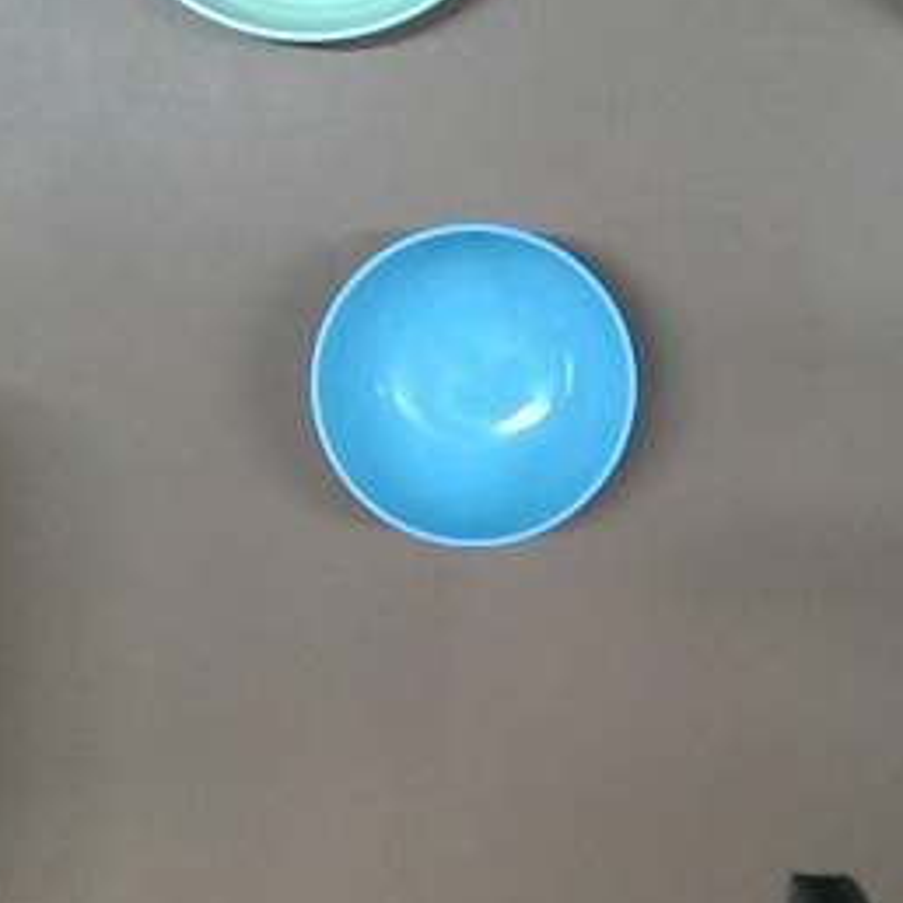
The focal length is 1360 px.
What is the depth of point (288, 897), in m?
0.666
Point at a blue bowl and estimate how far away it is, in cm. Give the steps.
Position in the image: (474, 383)
Edges: (313, 385), (635, 385)
Size in pixels = 635 - 313 = 322 px
Physical size ≈ 13.7 cm
Distance = focal length * physical size / size in pixels = 1360 * 13.7 / 322 = 57.9 cm
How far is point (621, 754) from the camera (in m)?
0.644
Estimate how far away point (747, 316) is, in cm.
60.4
